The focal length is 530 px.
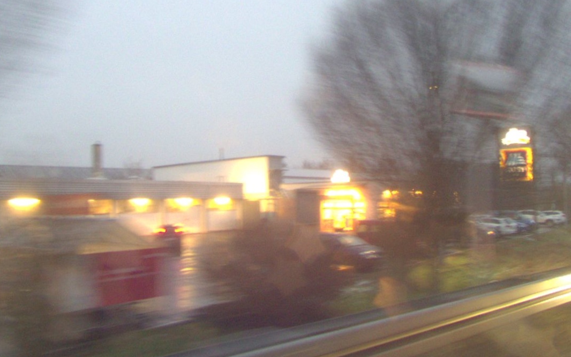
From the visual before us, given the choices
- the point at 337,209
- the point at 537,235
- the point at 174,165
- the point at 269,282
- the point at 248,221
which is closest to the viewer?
the point at 269,282

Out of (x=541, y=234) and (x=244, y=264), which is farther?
(x=541, y=234)

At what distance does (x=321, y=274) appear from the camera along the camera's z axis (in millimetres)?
13068

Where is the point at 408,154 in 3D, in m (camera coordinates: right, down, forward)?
(2.51, -0.48, 11.24)

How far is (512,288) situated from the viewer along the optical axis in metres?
20.0

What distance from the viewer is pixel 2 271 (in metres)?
8.63

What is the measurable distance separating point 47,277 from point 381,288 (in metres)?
12.6

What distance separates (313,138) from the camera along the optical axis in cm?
1204

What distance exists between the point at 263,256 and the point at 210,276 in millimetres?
1397

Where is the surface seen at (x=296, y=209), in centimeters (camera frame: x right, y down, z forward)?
(32, 90, 1611)

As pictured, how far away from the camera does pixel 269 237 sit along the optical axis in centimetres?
1285

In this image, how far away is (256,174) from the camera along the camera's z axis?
59.0 meters

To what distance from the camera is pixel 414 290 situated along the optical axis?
19.3 metres

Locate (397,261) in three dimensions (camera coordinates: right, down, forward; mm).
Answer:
(4220, 3049, 20618)

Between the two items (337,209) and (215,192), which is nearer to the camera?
(215,192)

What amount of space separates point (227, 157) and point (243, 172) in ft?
10.1

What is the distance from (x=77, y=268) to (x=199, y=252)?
15.1 feet

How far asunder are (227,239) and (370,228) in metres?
8.77

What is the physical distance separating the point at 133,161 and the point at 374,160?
71.2 m

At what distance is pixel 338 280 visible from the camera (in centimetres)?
1369

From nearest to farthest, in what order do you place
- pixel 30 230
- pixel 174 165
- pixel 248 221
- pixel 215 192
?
1. pixel 30 230
2. pixel 248 221
3. pixel 215 192
4. pixel 174 165

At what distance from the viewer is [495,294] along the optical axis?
1862 cm

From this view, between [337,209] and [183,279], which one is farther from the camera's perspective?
[337,209]
